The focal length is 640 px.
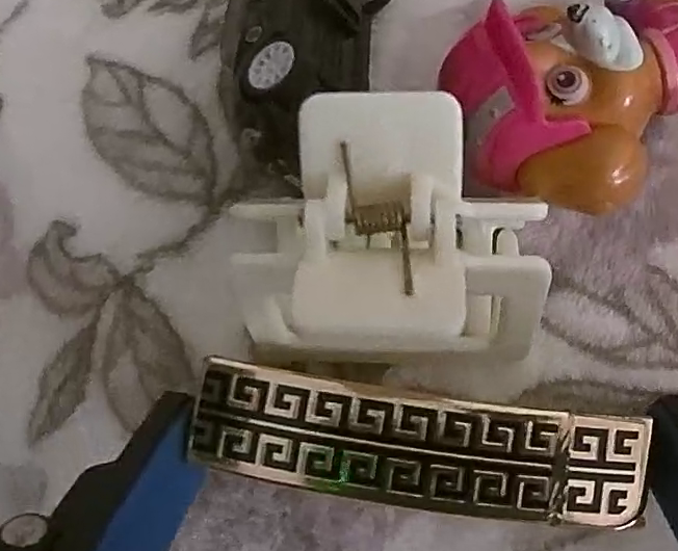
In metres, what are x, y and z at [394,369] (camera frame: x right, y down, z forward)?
(0.010, 0.018, 0.120)

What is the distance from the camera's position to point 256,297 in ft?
0.33

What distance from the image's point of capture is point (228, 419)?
107 mm

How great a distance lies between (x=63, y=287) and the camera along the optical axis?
13.8 centimetres

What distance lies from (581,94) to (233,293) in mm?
78

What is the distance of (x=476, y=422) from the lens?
10.0 cm

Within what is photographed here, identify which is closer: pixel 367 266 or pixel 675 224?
pixel 367 266

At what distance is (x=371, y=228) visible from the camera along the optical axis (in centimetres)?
8.6

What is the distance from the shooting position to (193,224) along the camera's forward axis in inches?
5.43

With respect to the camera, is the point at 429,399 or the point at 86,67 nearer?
the point at 429,399

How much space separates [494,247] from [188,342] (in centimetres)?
6.8

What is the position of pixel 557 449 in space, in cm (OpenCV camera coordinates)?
(3.5, 2.9, 9.7)

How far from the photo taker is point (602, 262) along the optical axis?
12.2 centimetres

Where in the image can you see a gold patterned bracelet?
(424, 454)

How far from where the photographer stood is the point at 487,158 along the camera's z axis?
107mm

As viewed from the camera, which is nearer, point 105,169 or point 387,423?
point 387,423

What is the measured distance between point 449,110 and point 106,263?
89 mm

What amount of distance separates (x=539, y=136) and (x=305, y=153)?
4.0 cm
